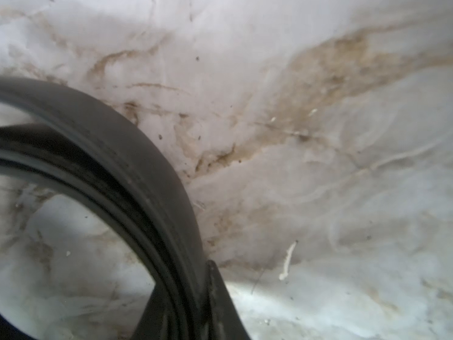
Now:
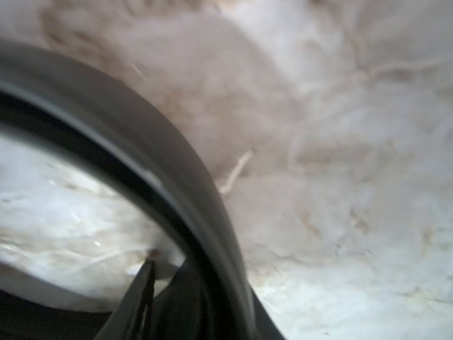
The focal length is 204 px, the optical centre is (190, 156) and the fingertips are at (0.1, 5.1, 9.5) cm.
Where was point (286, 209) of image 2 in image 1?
[348, 287]
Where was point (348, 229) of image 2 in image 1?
[429, 300]
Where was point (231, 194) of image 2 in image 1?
[289, 279]
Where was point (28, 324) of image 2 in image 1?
out of view
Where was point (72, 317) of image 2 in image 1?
out of view
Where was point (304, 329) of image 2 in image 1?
out of view
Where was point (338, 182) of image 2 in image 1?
[391, 255]
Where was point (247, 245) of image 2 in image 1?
[323, 328]
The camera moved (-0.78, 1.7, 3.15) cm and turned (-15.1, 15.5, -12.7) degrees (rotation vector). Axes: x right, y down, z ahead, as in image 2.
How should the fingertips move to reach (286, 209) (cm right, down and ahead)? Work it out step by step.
Same point in image 1: (348, 287)
Lens distortion: small, but non-square pixels can throw off triangulation
Estimated depth ≈ 8.1 cm
Right of the camera = (x − centre x) × depth / focal length = (286 − 190) × 8.1 / 204 = 3.8 cm
Down from the camera = (y − centre y) × depth / focal length = (209 − 156) × 8.1 / 204 = 2.1 cm
From the fingertips = (right, down, depth) − fingertips = (3.8, 2.1, 8.1) − (0.1, 5.1, 9.5) = (3.7, -3.0, -1.4) cm
Between the fingers? no
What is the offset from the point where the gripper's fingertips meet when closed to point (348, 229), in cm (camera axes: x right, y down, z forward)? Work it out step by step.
Same point in image 1: (429, 300)
Lens distortion: small
With the camera's turn undone = (429, 300) rotated by (15.1, -15.5, 12.7) degrees = (289, 240)
Disparity in x = 289 − 348 = -59 px
Pixels from centre = 289 − 190 = 99 px
Depth = (focal length × move right − pixels from centre × move ahead) / disparity = (204 × (-0.78) − 99 × 3.15) / (-59) = (-159.12 − 311.85) / (-59) = -470.97 / (-59) = 8.0 cm
Right of the camera ≈ 6.2 cm
Down from the camera ≈ 2.7 cm
From the fingertips = (right, down, depth) − fingertips = (6.2, 2.7, 8.0) − (0.1, 5.1, 9.5) = (6.1, -2.4, -1.5) cm
Between the fingers? no
